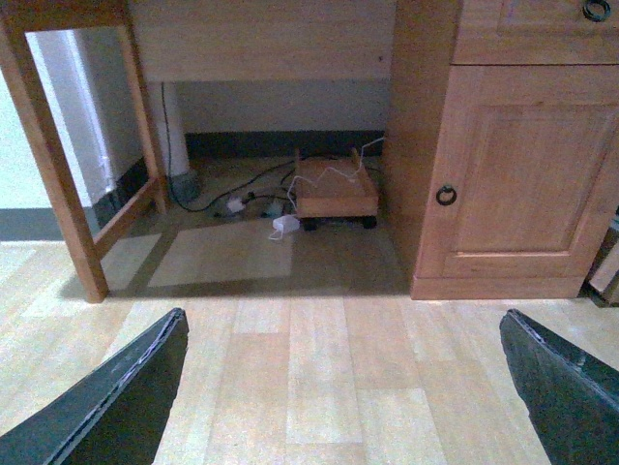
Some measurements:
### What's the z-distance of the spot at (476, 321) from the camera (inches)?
34.4

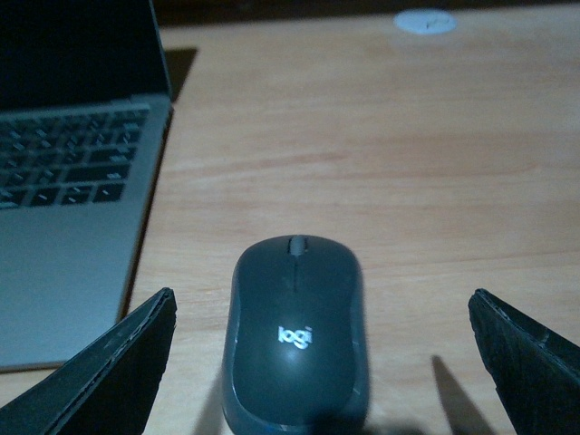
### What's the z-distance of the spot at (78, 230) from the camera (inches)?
7.9

